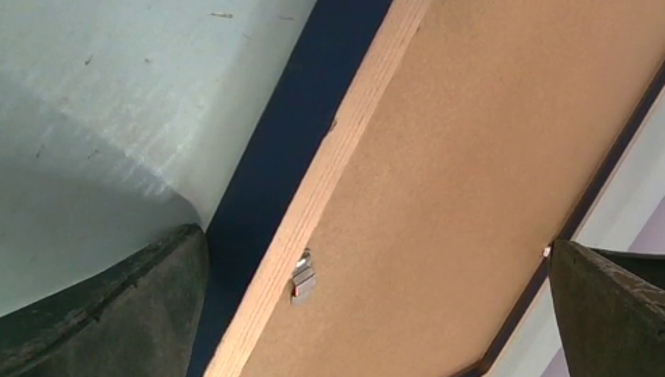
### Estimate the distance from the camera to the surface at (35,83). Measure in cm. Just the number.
10.5

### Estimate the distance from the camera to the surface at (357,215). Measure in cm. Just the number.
19.1

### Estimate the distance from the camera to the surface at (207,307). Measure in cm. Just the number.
15.3

